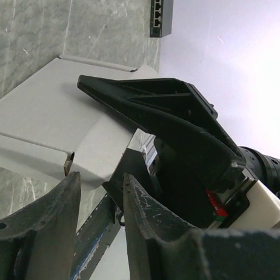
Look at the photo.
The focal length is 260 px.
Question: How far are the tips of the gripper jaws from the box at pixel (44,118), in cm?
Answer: 6.2cm

